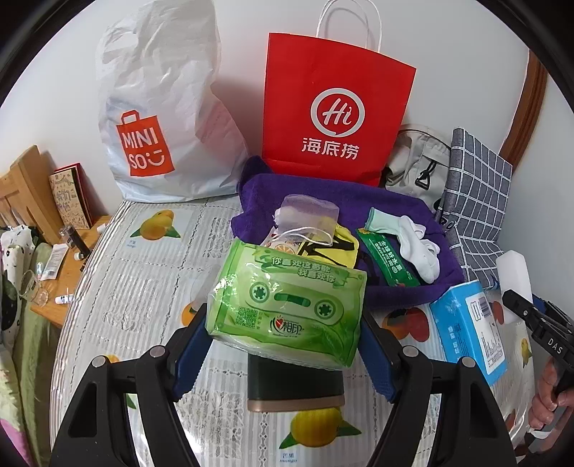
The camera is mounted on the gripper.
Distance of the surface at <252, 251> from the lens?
Roughly 10.8 cm from the viewpoint.
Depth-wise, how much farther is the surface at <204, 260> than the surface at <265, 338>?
My estimate is 18.9 cm.
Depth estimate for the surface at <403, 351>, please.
Maybe 7.1 cm.
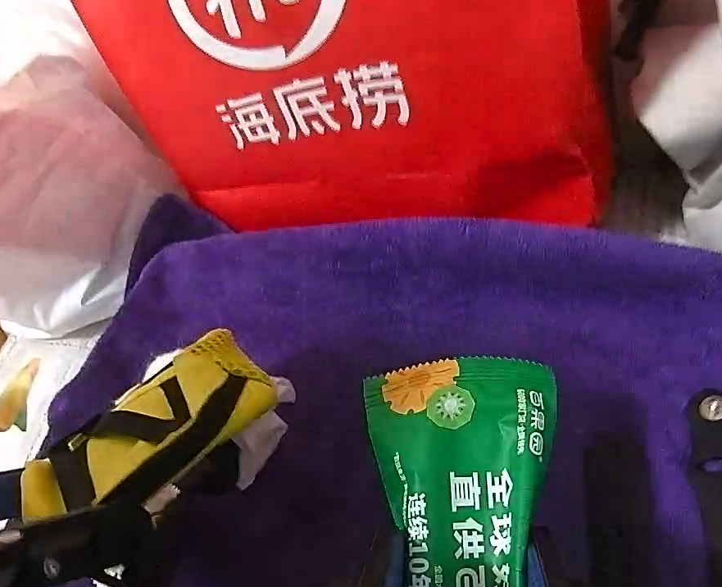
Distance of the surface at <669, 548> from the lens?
Roughly 11.7 cm from the viewpoint.
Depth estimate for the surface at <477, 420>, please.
Maybe 11.9 cm.
